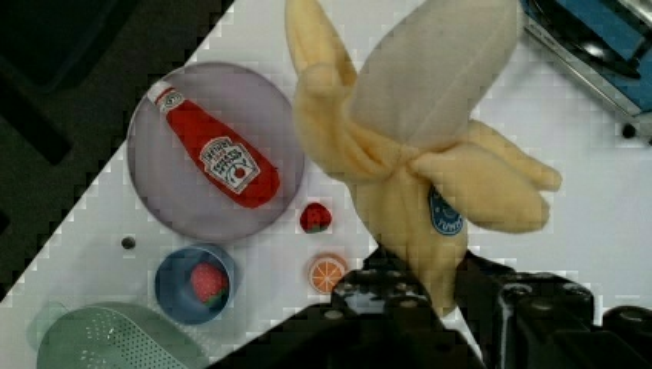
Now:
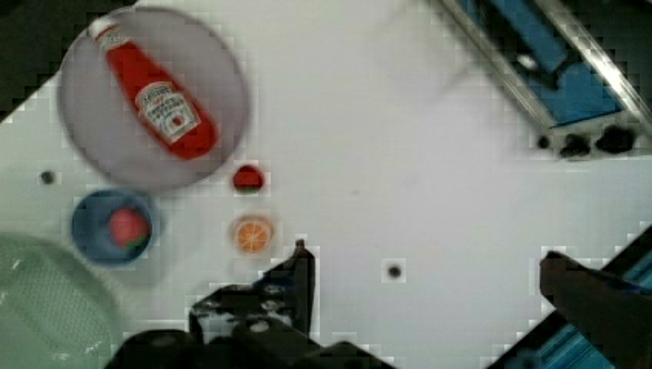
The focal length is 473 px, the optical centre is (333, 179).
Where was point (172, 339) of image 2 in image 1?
on the gripper
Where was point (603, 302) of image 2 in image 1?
on the gripper
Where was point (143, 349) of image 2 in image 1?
on the gripper
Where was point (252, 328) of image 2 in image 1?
on the gripper
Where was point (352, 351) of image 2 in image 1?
on the gripper
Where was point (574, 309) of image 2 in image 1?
on the gripper
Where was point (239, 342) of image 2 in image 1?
on the gripper
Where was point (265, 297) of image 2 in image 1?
on the gripper
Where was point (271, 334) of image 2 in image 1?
on the gripper
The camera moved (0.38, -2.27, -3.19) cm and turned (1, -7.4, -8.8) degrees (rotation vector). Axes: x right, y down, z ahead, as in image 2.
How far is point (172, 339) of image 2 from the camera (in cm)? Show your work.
In image 1: it moves with the camera, so can't triangulate
Depth by eye ~ 9.5 cm
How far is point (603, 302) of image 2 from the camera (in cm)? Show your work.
In image 1: it moves with the camera, so can't triangulate
Depth by eye ~ 13.1 cm
